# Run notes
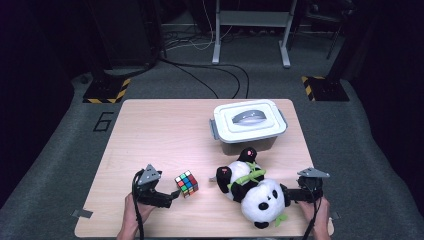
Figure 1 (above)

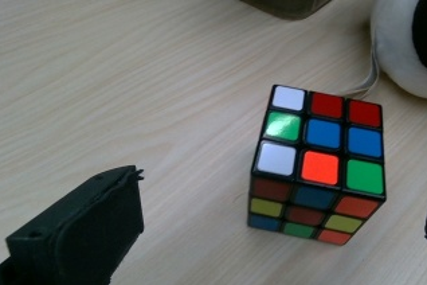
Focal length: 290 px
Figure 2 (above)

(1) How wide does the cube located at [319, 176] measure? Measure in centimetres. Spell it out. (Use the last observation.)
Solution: six centimetres
